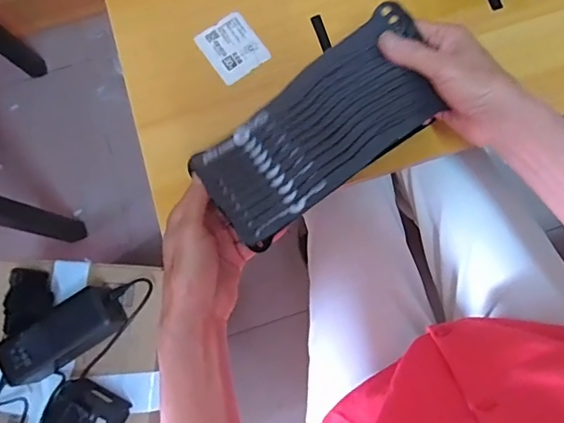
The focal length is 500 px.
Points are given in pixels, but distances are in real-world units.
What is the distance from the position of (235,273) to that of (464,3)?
347mm

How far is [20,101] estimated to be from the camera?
1049mm

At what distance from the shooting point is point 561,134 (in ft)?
1.06

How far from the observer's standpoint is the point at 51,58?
1048mm

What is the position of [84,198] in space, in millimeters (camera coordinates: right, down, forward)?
(-369, -27, 996)

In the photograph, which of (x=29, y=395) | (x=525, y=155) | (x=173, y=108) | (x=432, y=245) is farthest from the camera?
(x=29, y=395)

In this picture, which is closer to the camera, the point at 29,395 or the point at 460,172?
the point at 460,172

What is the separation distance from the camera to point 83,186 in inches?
39.33

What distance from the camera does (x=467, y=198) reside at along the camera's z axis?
1.567 feet

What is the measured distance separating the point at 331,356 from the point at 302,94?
10.94 inches

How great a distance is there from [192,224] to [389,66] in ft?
0.61

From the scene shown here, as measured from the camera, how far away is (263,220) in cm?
34.4

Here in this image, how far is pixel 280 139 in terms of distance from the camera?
362mm

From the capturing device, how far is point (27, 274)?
65.7cm

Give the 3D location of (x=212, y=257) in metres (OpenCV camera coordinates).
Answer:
(-0.050, 0.033, 0.380)

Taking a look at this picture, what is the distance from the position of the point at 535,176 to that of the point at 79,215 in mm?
855

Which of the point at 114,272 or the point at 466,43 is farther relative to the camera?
the point at 114,272

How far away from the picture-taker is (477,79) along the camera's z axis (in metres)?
0.34

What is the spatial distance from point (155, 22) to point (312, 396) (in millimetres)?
401

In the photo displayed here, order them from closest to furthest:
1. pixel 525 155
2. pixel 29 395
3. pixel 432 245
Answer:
pixel 525 155 < pixel 432 245 < pixel 29 395

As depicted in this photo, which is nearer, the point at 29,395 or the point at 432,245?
the point at 432,245

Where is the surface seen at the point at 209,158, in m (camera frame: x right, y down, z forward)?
(-0.050, -0.039, 0.368)

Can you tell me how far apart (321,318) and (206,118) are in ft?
0.76
